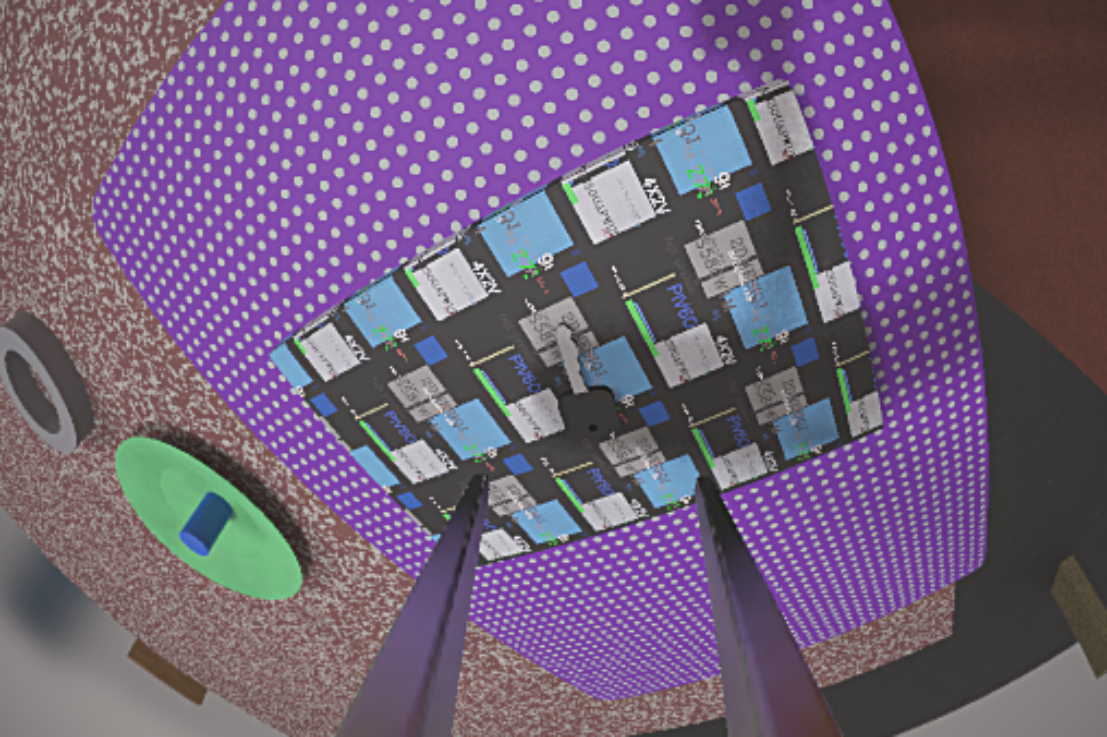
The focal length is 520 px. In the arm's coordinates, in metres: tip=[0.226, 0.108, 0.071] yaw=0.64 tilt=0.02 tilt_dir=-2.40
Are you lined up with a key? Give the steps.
Key: pixel (585, 400)
Where the gripper would land: (595, 391)
Offset right in the image ≈ -0.004 m
Offset up in the image ≈ -0.004 m
Image right, in the arm's axes = (cos(yaw), sin(yaw)) = (cos(0.64), sin(0.64)) = (0.802, 0.597)
Image up, in the arm's axes = (-sin(yaw), cos(yaw)) = (-0.597, 0.802)
Move = offset right · image right + offset up · image up = -0.004 · (0.802, 0.597) + (-0.004) · (-0.597, 0.802) = (-0.001, -0.006) m
New position = tip + move = (0.226, 0.108) + (-0.001, -0.006) = (0.225, 0.102) m
Length of the move = √((-0.001)² + (-0.006)²) = 0.006 m
Lined up (within 0.02 m)? 0.006 < 0.02, so yes
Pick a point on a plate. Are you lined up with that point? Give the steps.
Plate: pixel (175, 500)
Where the gripper would land: (595, 391)
Offset right in the image ≈ -0.314 m
Offset up in the image ≈ -0.129 m
Image right, in the arm's axes = (cos(yaw), sin(yaw)) = (cos(0.64), sin(0.64)) = (0.802, 0.597)
Image up, in the arm's axes = (-sin(yaw), cos(yaw)) = (-0.597, 0.802)
Move = offset right · image right + offset up · image up = -0.314 · (0.802, 0.597) + (-0.129) · (-0.597, 0.802) = (-0.175, -0.291) m
New position = tip + move = (0.226, 0.108) + (-0.175, -0.291) = (0.051, -0.183) m
Length of the move = √((-0.175)² + (-0.291)²) = 0.340 m
Lined up (within 0.02 m)? 0.340 ≥ 0.02, so no
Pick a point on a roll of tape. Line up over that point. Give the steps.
Roll of tape: pixel (55, 376)
Where the gripper would land: (595, 391)
Offset right in the image ≈ -0.367 m
Offset up in the image ≈ -0.011 m, after correcting for the viewing angle (in raw pixels, the point is above the landing spot)
Image right, in the arm's axes = (cos(yaw), sin(yaw)) = (cos(0.64), sin(0.64)) = (0.802, 0.597)
Image up, in the arm's axes = (-sin(yaw), cos(yaw)) = (-0.597, 0.802)
Move = offset right · image right + offset up · image up = -0.367 · (0.802, 0.597) + (-0.011) · (-0.597, 0.802) = (-0.288, -0.228) m
New position = tip + move = (0.226, 0.108) + (-0.288, -0.228) = (-0.062, -0.120) m
Length of the move = √((-0.288)² + (-0.228)²) = 0.367 m
Lined up to begin with (within 0.02 m)? 0.367 ≥ 0.02, so no
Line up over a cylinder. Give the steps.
Cylinder: pixel (205, 524)
Where the gripper would land: (595, 391)
Offset right in the image ≈ -0.251 m
Offset up in the image ≈ -0.112 m
Image right, in the arm's axes = (cos(yaw), sin(yaw)) = (cos(0.64), sin(0.64)) = (0.802, 0.597)
Image up, in the arm's axes = (-sin(yaw), cos(yaw)) = (-0.597, 0.802)
Move = offset right · image right + offset up · image up = -0.251 · (0.802, 0.597) + (-0.112) · (-0.597, 0.802) = (-0.134, -0.240) m
New position = tip + move = (0.226, 0.108) + (-0.134, -0.240) = (0.092, -0.132) m
Length of the move = √((-0.134)² + (-0.240)²) = 0.275 m
Lined up to begin with (within 0.02 m)? 0.275 ≥ 0.02, so no
